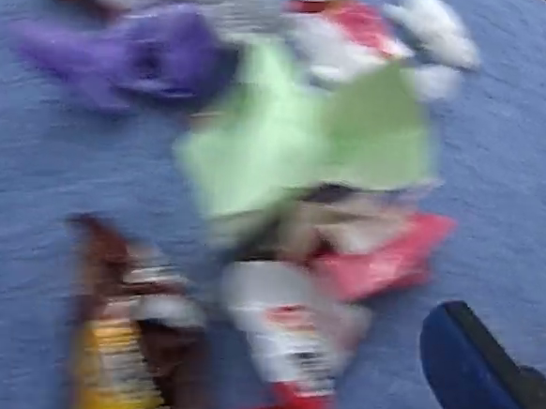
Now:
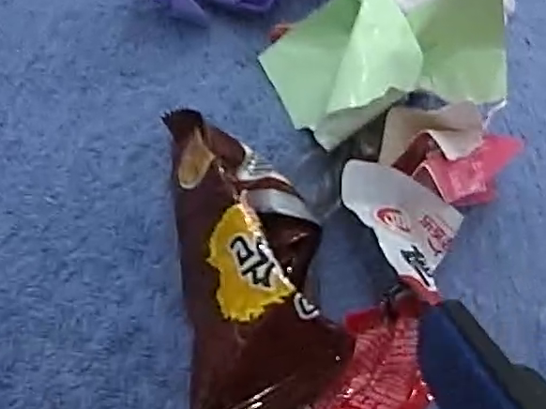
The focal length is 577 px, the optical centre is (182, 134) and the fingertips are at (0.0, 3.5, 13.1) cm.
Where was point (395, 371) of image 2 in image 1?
out of view
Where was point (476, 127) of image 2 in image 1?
[392, 211]
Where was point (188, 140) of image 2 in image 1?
[84, 246]
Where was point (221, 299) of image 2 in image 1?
out of view
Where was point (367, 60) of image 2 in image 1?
[269, 157]
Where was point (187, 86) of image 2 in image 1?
[98, 184]
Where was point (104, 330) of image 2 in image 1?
out of view
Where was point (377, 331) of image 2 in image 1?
out of view
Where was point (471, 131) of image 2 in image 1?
[386, 217]
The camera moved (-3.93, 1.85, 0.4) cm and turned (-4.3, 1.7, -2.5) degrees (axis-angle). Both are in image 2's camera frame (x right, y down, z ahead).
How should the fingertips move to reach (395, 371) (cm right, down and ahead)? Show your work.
In image 1: out of view, so can't triangulate
Depth by eye ≈ 14.0 cm
Right of the camera ≈ 5.8 cm
Down from the camera ≈ 6.5 cm
Offset = (right, down, depth) - fingertips = (5.8, 6.5, 14.0) - (0.0, 3.5, 13.1) = (5.8, 3.0, 0.9) cm
If I closed now, would that point be between the fingertips? no
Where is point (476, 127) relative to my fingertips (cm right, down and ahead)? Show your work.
In image 1: (392, 211)
Lens distortion: too large to triangulate
Depth by eye ≈ 18.9 cm
Right of the camera ≈ 10.6 cm
Down from the camera ≈ -0.3 cm
Offset = (right, down, depth) - fingertips = (10.6, -0.3, 18.9) - (0.0, 3.5, 13.1) = (10.6, -3.8, 5.8) cm
If I closed now, would that point be between the fingertips? no
